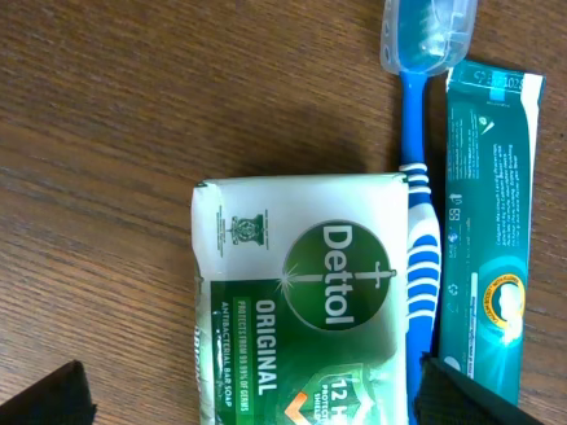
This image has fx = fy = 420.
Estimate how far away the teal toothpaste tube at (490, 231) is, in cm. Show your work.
Physical size ~ 2.4 cm
Endpoints: (445, 228), (529, 235)
Size in pixels = sqrt((529 - 445)**2 + (235 - 228)**2) = 84 px
Distance from the camera = focal length * physical size / size in pixels = 420 * 2.4 / 84 = 12.0 cm
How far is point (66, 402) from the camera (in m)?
0.084
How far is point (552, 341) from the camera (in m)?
0.139
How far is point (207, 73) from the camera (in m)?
0.130
